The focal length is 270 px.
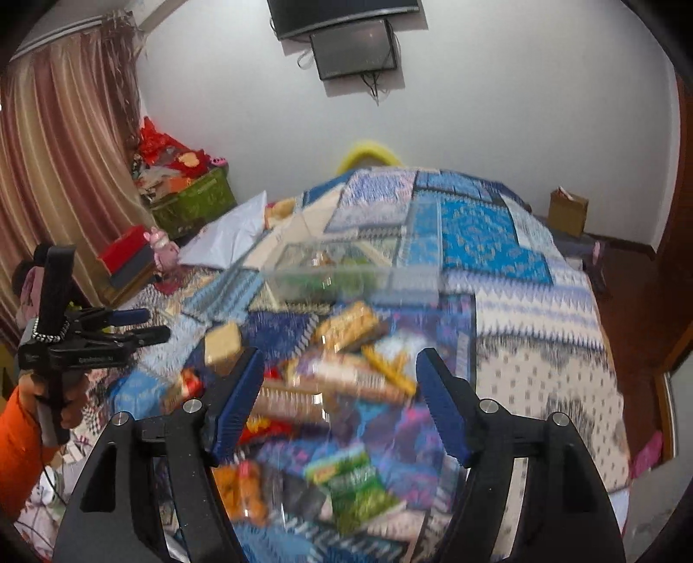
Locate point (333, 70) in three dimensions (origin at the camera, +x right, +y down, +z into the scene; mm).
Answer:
(-28, -1047, 980)

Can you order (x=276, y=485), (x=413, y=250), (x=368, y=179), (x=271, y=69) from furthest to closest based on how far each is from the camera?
(x=271, y=69) > (x=368, y=179) > (x=413, y=250) > (x=276, y=485)

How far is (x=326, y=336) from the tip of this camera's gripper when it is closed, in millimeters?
185

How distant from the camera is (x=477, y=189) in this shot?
1.932 ft

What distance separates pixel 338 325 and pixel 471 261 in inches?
9.02

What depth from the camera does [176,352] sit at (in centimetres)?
40.9

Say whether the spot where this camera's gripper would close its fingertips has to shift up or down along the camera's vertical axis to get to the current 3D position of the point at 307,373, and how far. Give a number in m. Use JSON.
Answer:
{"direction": "down", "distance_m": 0.050}

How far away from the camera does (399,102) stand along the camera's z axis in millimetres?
1079

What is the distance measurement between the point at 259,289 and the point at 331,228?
196 millimetres

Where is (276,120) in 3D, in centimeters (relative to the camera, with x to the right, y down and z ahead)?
(-36.3, -97.9, 131.7)

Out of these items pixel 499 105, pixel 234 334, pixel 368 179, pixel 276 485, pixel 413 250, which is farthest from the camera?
pixel 499 105

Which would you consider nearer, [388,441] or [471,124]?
[388,441]

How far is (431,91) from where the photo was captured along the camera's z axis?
98.4 cm

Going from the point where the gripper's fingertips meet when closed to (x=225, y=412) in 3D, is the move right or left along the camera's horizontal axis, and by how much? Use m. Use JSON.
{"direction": "left", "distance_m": 0.035}

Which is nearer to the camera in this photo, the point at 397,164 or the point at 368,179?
the point at 368,179

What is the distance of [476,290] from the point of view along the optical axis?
0.340 m

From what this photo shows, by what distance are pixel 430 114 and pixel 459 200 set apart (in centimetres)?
88.5

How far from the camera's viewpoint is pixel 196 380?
29.6 centimetres

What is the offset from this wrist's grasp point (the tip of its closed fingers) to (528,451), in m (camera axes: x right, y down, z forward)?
(0.057, 0.014, -0.074)

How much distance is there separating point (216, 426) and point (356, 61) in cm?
139.9

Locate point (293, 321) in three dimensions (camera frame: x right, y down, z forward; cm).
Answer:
(-6.7, 4.9, 38.9)

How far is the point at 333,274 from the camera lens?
1.145ft

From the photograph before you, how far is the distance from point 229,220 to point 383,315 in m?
0.907

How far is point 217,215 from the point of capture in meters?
1.611

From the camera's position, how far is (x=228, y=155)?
155.8cm

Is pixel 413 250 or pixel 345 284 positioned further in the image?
pixel 413 250

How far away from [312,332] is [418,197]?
38.3 centimetres
